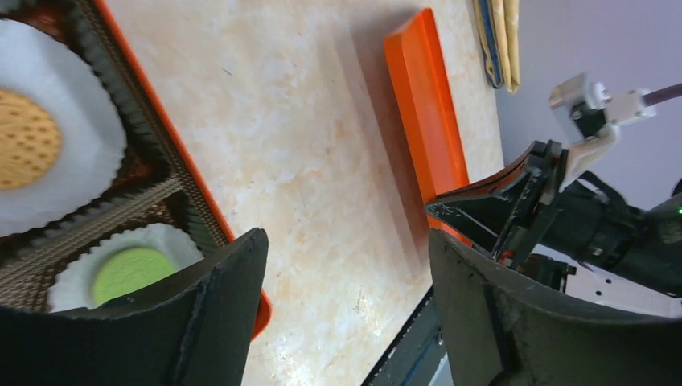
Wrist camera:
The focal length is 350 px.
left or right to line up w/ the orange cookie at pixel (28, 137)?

Looks like left.

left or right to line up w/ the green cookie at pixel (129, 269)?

Looks like left.

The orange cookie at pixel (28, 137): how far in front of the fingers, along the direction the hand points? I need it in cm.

The orange cookie at pixel (28, 137) is 4.6 cm ahead.

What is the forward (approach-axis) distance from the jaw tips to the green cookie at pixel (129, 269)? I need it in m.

That'd be 0.015 m.

